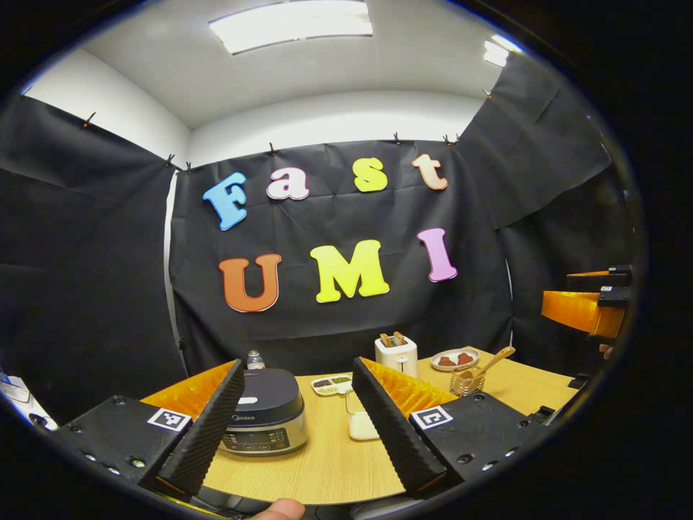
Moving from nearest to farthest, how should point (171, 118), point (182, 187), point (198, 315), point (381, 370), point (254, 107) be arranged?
point (381, 370) < point (198, 315) < point (182, 187) < point (171, 118) < point (254, 107)

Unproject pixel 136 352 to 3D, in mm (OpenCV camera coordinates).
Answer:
(-919, 490, 626)

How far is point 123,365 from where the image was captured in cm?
53.3

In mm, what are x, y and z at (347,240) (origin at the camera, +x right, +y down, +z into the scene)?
(7, -107, 1138)

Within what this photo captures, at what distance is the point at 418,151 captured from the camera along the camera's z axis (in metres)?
1.30

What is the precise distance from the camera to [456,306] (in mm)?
1083

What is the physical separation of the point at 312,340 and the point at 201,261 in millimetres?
723

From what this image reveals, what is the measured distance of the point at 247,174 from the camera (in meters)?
1.15

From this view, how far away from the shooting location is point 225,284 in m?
1.01

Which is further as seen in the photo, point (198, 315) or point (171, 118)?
point (171, 118)

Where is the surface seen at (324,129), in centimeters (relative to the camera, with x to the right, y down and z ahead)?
(-13.1, -125.6, 166.7)

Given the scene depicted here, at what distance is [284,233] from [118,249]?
848mm

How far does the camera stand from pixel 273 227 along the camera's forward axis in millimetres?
1119

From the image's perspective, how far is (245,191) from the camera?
112.9 cm

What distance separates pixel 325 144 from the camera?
123.1cm

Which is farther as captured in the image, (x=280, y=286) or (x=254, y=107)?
(x=254, y=107)

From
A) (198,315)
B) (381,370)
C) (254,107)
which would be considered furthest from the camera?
(254,107)

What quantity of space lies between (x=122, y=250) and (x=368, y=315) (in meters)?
1.23

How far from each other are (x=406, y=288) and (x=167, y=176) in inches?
59.77

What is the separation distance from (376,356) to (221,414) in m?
0.82

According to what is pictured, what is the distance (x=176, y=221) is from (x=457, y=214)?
158.3 centimetres

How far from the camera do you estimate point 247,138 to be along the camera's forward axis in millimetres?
1676

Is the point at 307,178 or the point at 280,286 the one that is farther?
the point at 307,178
